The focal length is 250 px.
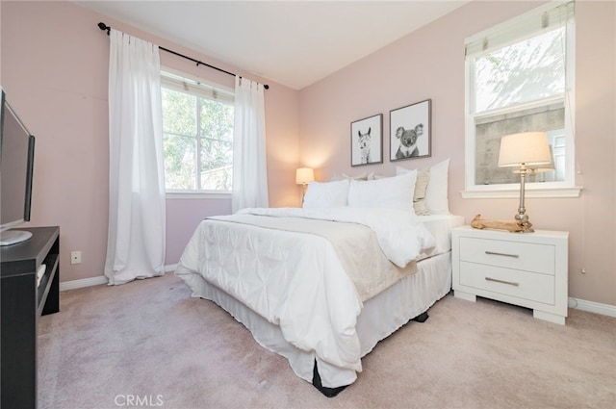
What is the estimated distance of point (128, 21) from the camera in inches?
100

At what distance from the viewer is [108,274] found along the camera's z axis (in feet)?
7.90

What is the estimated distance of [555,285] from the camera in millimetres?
1576

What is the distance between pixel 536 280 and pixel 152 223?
3.27 metres

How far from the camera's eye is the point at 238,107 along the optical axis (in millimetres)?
3332

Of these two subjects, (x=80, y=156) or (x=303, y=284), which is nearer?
(x=303, y=284)

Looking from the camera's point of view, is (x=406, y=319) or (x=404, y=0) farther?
(x=404, y=0)

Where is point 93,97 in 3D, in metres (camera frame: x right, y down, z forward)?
(-2.05, -1.02, 2.41)

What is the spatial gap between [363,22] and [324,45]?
0.54m

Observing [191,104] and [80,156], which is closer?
[80,156]

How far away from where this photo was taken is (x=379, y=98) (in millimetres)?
3057

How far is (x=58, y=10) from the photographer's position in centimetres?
223

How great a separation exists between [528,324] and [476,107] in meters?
1.82

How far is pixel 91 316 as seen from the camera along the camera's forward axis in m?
1.75

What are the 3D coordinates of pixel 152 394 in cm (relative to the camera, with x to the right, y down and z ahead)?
(-65, 79, 105)

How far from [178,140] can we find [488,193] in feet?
10.8

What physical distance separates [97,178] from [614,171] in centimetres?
414

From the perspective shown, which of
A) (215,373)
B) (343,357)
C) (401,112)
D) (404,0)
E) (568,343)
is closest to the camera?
(343,357)

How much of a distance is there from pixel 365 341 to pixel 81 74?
127 inches

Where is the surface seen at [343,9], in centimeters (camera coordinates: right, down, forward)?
(33, -185, 239)

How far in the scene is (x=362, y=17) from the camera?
250cm

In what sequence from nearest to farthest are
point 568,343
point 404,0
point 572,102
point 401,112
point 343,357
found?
point 343,357
point 568,343
point 572,102
point 404,0
point 401,112

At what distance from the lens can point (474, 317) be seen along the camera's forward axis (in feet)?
5.57
